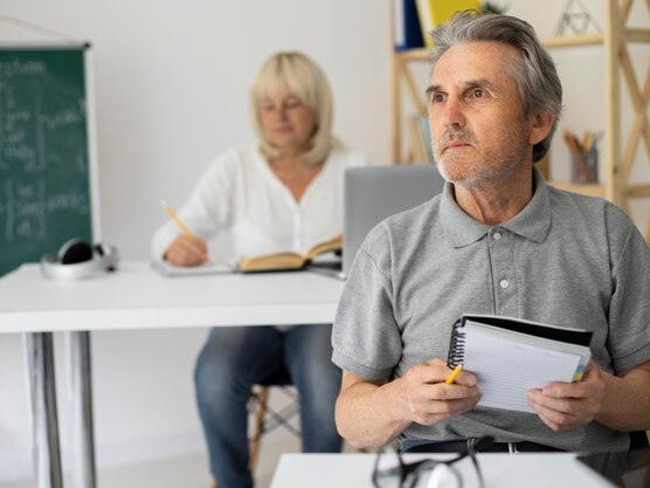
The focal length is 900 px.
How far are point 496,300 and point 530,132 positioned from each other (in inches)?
10.5

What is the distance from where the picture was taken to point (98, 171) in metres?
3.21

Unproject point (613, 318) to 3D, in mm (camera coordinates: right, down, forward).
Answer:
(420, 109, 1301)

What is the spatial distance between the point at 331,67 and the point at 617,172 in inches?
48.8

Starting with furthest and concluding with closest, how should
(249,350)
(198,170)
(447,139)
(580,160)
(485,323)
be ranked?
(198,170) > (580,160) > (249,350) > (447,139) > (485,323)

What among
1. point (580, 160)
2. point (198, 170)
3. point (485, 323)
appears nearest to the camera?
point (485, 323)

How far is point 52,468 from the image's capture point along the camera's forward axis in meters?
1.91

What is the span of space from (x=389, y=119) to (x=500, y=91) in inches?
82.6

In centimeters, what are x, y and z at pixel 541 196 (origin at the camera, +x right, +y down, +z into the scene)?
(33, -7, 134)

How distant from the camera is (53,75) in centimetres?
303

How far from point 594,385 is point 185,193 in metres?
2.36

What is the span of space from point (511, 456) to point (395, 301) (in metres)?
0.38

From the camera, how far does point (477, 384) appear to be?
3.62 ft

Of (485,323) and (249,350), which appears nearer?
(485,323)

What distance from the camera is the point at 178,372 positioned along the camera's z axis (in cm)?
333

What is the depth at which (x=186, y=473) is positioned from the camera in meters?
3.07

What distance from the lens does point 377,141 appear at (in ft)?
11.1

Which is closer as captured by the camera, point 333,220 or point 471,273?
point 471,273

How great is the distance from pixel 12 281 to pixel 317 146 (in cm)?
95

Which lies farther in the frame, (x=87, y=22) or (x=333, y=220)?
(x=87, y=22)

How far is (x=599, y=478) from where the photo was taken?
918 millimetres

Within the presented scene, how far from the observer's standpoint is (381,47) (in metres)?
3.35

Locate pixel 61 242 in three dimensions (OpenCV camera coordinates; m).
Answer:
(-0.89, 0.00, 3.05)
